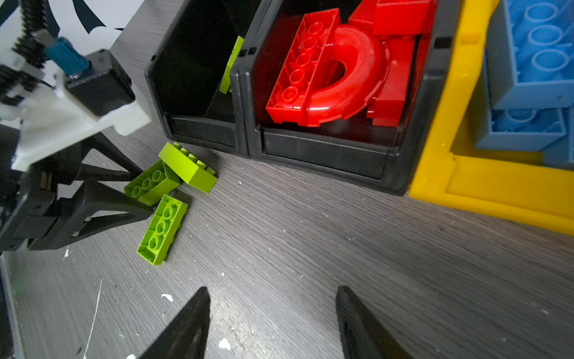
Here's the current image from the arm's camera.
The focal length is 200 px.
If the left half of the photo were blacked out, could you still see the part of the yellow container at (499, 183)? yes
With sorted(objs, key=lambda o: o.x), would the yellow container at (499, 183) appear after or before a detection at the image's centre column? after
